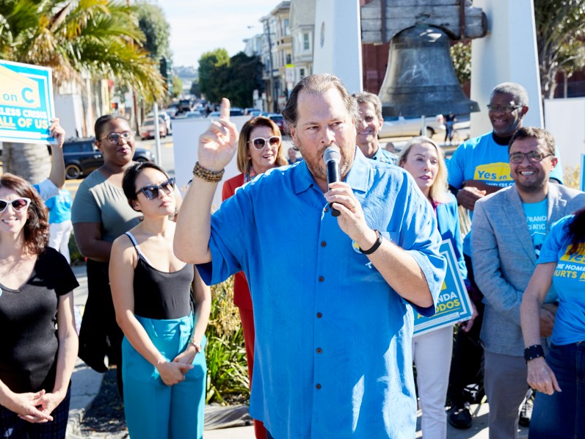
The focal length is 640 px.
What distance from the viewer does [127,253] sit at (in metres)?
3.28

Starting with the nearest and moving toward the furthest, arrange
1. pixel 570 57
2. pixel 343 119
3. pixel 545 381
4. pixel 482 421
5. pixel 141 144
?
pixel 343 119, pixel 545 381, pixel 482 421, pixel 570 57, pixel 141 144

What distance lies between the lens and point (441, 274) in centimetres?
218

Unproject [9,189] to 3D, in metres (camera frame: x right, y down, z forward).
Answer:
(-1.39, -0.15, 3.16)

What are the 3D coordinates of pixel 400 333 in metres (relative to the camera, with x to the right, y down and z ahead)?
(0.38, 0.40, 2.25)

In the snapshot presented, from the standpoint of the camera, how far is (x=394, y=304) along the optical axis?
2.22 meters

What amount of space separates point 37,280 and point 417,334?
195 cm

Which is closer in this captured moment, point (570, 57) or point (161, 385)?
point (161, 385)

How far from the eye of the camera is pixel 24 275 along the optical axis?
123 inches

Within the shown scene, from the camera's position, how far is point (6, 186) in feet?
10.4

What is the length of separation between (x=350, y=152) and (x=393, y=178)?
0.22 meters

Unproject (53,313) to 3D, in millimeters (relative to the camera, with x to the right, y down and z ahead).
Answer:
(-1182, 467, 3184)

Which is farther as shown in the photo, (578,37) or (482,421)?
(578,37)

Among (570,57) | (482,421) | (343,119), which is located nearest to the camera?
(343,119)

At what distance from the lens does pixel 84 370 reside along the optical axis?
5485mm

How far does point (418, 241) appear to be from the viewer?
2.19 metres

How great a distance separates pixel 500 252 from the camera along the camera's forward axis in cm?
349

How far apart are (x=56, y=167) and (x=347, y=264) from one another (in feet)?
9.27

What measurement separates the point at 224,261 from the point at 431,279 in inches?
28.3

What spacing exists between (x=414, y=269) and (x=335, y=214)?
0.38m

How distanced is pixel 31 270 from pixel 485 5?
5.86 m

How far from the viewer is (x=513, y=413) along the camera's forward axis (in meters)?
3.46

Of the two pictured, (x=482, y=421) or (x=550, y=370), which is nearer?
(x=550, y=370)
